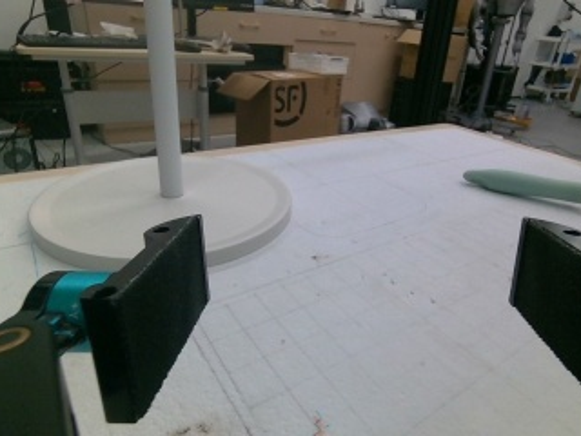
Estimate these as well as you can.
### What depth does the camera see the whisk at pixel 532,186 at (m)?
0.410

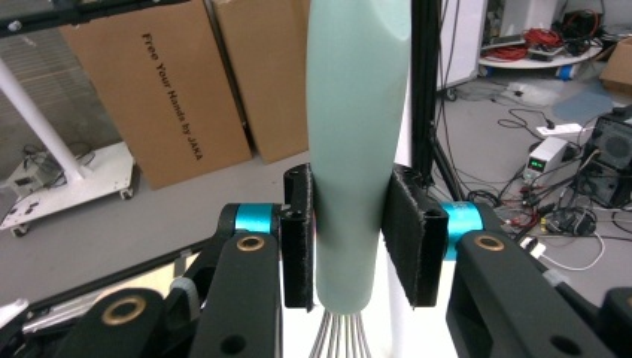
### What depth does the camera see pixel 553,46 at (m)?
2.226

